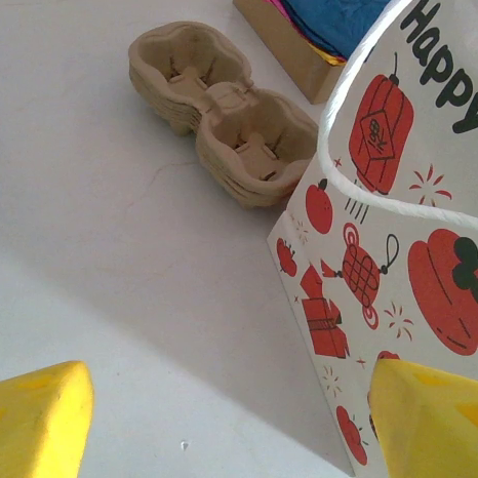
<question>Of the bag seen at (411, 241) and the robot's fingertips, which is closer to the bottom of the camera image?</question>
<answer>the robot's fingertips</answer>
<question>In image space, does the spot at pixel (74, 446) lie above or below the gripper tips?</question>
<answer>below</answer>
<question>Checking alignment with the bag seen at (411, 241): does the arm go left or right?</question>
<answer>right</answer>
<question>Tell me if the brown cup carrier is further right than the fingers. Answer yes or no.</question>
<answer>yes</answer>
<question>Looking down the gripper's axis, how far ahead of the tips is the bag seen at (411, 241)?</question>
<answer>10.7 centimetres</answer>
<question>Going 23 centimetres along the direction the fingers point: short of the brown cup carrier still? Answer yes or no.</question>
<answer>yes</answer>
